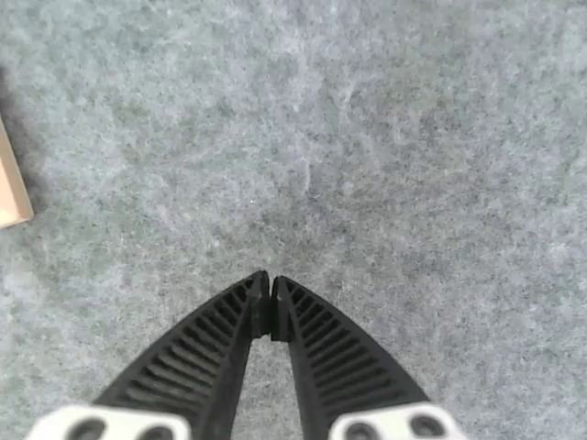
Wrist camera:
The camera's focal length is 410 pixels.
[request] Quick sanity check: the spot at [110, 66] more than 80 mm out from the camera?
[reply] yes
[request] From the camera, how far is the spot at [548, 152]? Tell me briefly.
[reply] Around 161 mm.
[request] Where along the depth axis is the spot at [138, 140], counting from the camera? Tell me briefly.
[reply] Roughly 144 mm from the viewpoint.
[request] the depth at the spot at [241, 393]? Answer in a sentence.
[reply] The depth is 152 mm.
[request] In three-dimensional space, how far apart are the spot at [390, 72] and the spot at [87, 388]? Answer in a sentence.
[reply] I get 157 mm.
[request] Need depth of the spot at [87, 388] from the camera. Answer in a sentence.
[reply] Its depth is about 147 mm.
